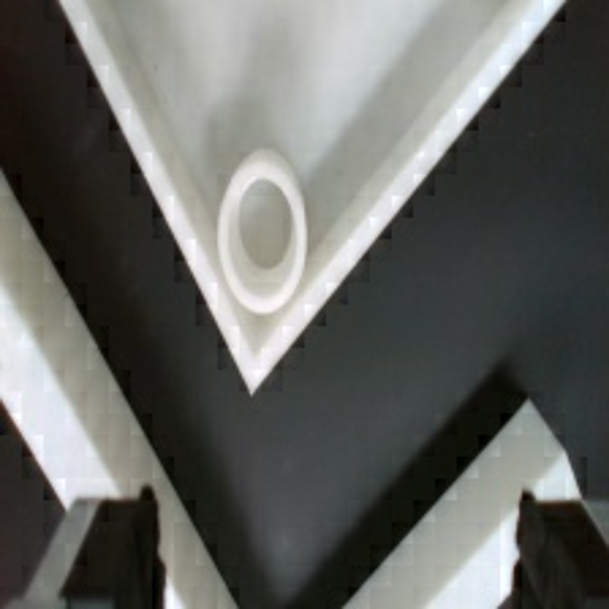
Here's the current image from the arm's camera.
(1) i need the depth for the spot at pixel column 265, row 294
a: 9.5 cm b: 16.0 cm
Solution: b
(2) Need depth of the spot at pixel column 294, row 414 from the camera.
a: 19.8 cm b: 29.5 cm
Solution: a
(3) How far away from the viewer does the spot at pixel column 199, row 504 sit?
a: 30.9 cm b: 20.3 cm
Solution: b
